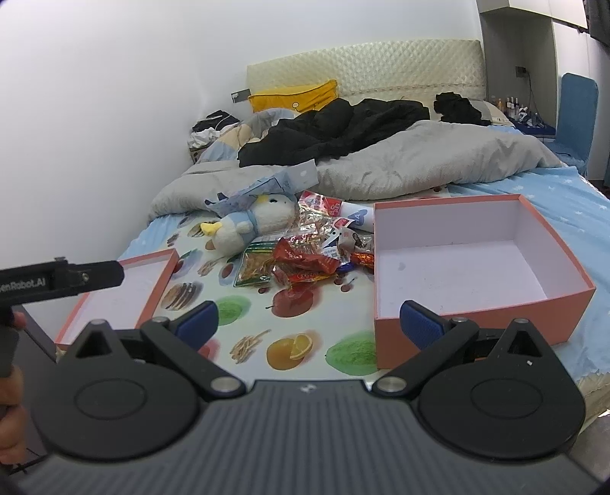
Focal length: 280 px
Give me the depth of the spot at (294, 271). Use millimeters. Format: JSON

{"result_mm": 580}

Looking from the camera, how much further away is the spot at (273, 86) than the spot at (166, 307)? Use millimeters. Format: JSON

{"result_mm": 1327}

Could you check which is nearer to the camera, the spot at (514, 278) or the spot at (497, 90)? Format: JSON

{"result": "spot at (514, 278)"}

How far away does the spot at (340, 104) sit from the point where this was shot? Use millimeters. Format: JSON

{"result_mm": 1039}

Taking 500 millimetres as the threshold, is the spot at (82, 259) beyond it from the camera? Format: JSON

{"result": true}

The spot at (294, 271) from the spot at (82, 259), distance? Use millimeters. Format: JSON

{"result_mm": 1109}

